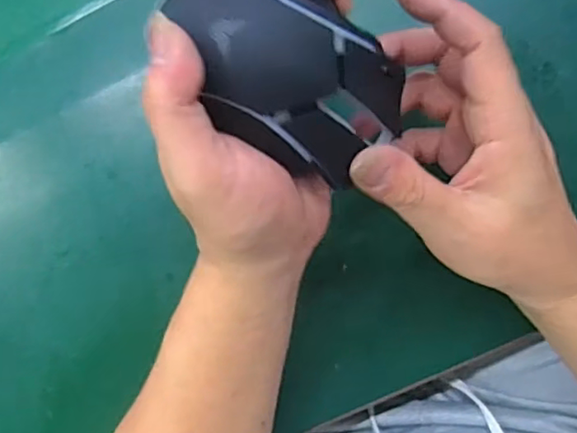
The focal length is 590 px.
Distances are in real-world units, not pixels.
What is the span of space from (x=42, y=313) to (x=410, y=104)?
26.5cm

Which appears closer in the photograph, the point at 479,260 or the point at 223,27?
the point at 223,27

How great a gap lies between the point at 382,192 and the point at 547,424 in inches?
9.59

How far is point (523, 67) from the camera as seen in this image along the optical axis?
36.0 centimetres

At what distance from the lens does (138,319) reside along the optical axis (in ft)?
1.26

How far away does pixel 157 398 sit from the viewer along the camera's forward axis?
0.984 feet

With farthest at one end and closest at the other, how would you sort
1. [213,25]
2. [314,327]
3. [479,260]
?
[314,327]
[479,260]
[213,25]

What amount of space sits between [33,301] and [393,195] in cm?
25.3

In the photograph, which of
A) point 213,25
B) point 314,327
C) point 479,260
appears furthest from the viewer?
point 314,327

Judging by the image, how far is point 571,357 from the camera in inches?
12.50

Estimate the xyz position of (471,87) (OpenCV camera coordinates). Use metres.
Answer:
(0.081, -0.058, 0.267)

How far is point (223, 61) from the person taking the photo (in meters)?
0.22

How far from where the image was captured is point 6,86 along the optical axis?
0.39 metres

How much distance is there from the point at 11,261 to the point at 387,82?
0.27 meters

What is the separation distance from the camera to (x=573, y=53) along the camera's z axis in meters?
0.36

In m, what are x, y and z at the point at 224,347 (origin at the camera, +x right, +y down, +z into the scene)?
(-0.031, 0.062, 0.286)

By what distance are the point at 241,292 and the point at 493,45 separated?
15.7 cm

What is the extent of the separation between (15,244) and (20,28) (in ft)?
0.49

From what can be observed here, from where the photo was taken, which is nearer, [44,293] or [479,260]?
[479,260]

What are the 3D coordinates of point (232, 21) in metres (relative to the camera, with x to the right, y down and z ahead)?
(-0.021, -0.074, 0.216)

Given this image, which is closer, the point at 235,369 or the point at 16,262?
the point at 235,369

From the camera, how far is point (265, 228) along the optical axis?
0.795 ft

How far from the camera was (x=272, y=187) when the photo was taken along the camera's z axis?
241 mm
